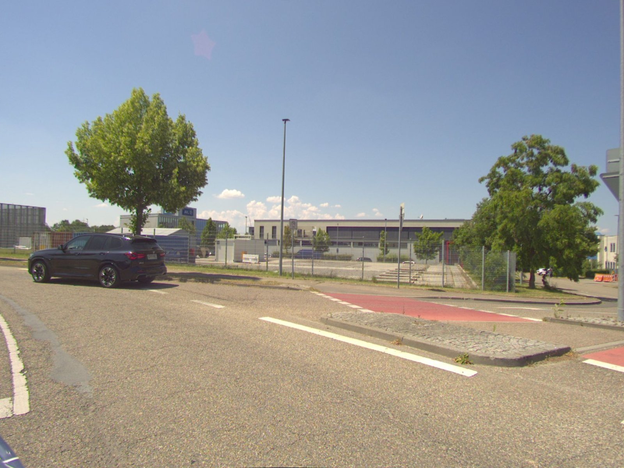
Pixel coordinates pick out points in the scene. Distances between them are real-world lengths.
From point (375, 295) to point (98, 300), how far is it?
27.6 feet

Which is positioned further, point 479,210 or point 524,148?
point 479,210

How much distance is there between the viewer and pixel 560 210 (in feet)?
70.4

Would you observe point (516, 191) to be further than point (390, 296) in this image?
Yes

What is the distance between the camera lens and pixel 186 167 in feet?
51.8

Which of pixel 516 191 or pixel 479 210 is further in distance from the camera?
pixel 479 210

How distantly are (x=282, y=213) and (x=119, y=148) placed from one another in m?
7.70

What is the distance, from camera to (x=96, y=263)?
37.9ft

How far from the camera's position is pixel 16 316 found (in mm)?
7193

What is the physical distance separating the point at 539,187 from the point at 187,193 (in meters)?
21.6

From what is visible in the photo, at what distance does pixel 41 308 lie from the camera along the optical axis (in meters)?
8.08

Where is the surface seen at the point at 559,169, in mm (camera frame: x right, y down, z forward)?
(15106, -3828, 24862)

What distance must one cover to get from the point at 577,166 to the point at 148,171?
22.6m

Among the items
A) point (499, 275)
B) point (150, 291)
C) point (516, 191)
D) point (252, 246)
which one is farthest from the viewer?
point (252, 246)

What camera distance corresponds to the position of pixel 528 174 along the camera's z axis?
24.4 m

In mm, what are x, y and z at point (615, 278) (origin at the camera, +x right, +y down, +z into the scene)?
(42926, 6168, 58258)

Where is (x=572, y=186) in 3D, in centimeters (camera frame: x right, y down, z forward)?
(1443, -257, 2263)

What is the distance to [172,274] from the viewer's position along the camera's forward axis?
12.0m

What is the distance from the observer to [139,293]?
10795 mm

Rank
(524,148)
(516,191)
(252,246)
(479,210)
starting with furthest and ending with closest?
1. (252,246)
2. (479,210)
3. (516,191)
4. (524,148)

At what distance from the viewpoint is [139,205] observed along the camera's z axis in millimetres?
16017

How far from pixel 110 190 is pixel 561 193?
75.7 ft

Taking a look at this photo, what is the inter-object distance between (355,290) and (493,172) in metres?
15.7
